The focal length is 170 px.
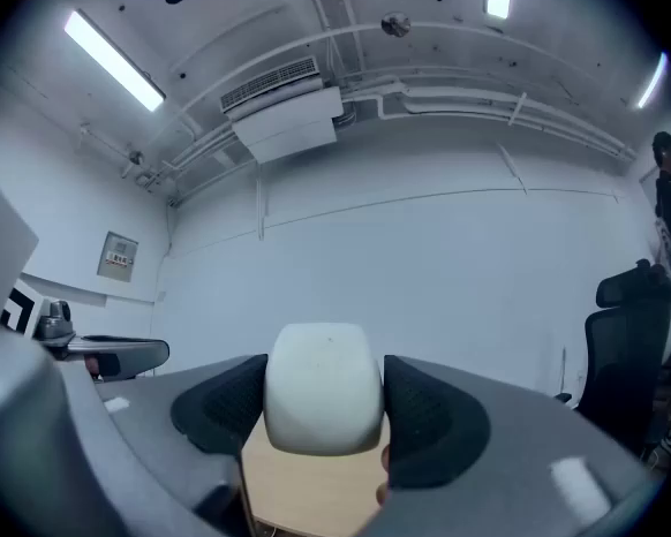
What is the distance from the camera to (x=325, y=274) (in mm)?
1312

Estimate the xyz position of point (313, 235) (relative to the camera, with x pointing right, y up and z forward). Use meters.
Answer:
(-0.186, 0.275, 1.428)

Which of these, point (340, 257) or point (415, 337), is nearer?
point (415, 337)

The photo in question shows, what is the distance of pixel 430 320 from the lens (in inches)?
41.78

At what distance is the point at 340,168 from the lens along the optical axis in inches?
61.69

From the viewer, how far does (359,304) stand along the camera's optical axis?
1199mm

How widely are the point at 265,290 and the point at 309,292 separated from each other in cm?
39.9

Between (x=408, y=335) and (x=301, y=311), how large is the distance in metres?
0.785

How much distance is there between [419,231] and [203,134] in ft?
7.593

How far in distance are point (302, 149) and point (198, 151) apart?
3.896ft

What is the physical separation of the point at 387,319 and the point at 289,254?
0.926m

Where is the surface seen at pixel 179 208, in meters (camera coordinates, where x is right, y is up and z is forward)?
(-2.405, 0.965, 2.068)

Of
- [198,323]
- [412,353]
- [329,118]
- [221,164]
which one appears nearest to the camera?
[412,353]

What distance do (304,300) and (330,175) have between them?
3.884ft

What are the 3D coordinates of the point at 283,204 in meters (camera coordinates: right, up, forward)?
(-0.507, 0.627, 1.605)

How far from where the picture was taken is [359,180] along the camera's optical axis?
148.2cm

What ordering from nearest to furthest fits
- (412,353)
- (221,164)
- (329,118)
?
(412,353)
(329,118)
(221,164)

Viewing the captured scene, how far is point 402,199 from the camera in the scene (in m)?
1.334

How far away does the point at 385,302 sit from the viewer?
1164mm

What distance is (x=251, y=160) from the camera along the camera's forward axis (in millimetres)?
1678

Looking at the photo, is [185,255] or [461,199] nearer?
[461,199]

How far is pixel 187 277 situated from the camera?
5.546 ft

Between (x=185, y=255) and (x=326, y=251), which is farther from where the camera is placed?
(x=185, y=255)
